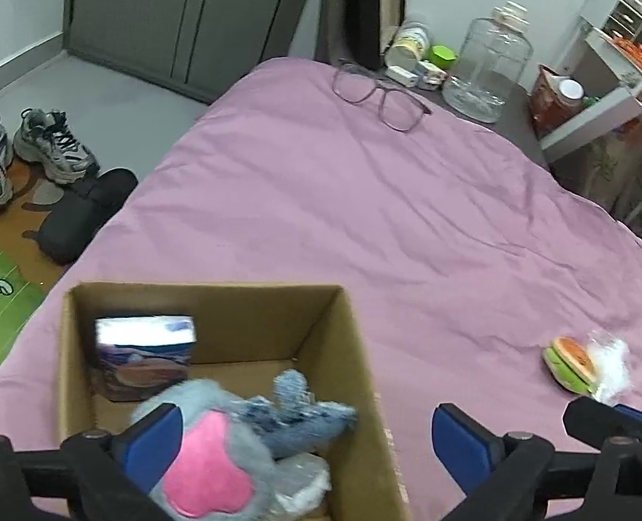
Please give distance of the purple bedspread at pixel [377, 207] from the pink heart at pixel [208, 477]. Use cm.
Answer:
33.8 centimetres
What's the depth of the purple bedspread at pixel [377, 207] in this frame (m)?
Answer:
The camera is 0.474 metres from the purple bedspread at pixel [377, 207].
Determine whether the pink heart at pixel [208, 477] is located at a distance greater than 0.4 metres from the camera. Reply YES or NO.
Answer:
NO.
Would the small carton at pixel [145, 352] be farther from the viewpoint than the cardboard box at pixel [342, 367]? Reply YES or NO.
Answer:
NO.
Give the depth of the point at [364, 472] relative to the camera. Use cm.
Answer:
Approximately 23.4 centimetres.
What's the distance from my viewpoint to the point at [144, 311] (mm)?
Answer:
The point at [144, 311] sits about 238 millimetres away.
